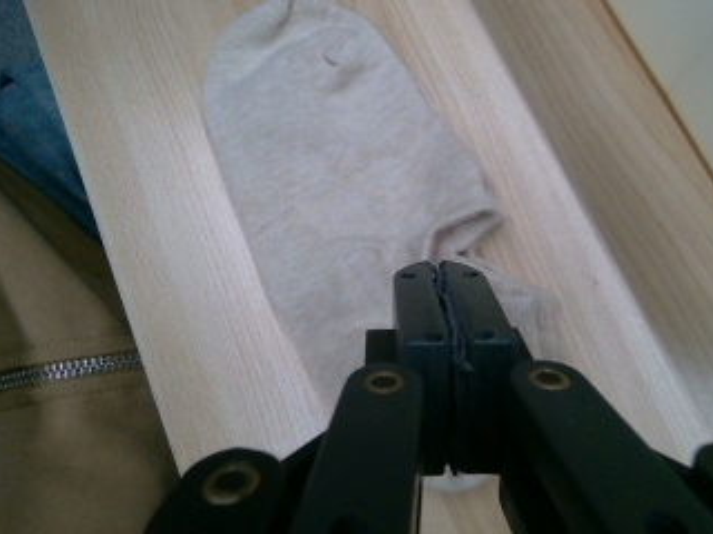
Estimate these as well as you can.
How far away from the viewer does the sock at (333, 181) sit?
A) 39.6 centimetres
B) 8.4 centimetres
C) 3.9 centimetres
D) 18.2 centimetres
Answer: D
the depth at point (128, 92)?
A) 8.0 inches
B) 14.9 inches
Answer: A
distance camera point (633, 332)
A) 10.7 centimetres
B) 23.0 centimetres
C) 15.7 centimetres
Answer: C
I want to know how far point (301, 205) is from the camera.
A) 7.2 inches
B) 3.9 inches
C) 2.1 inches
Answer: A
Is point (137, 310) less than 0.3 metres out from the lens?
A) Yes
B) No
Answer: A
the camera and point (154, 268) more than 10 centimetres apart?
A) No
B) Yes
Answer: B
